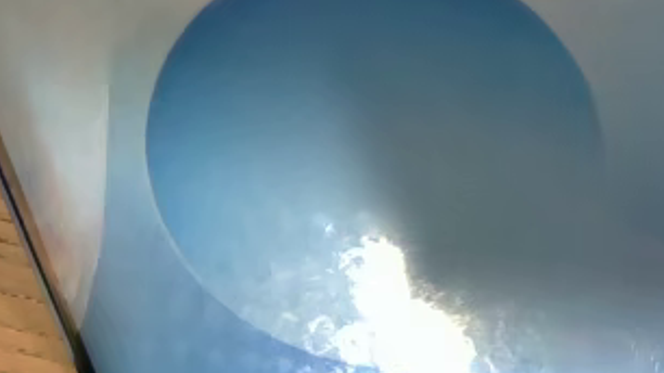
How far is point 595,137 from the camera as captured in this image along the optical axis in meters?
0.065

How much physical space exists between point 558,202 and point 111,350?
5.4 cm

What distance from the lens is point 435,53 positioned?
0.064 metres

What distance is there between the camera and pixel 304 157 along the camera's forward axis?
7.0 cm

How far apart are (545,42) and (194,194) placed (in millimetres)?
38

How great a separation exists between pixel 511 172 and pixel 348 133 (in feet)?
0.053

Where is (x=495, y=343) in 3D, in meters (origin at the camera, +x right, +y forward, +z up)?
(0.018, 0.075, -0.017)

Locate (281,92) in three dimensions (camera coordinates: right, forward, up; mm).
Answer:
(-5, 67, 9)

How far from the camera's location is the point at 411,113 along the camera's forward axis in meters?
0.066

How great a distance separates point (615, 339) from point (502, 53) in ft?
0.111

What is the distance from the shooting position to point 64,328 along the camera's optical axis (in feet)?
0.296

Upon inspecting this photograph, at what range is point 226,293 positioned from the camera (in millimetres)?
78

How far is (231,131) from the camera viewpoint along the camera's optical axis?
0.230ft

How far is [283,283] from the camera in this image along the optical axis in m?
0.076

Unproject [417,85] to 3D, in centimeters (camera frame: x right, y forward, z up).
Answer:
(0.8, 6.5, 0.9)

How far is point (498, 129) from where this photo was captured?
2.58 inches

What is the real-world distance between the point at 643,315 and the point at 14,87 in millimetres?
69

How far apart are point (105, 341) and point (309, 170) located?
0.115 feet
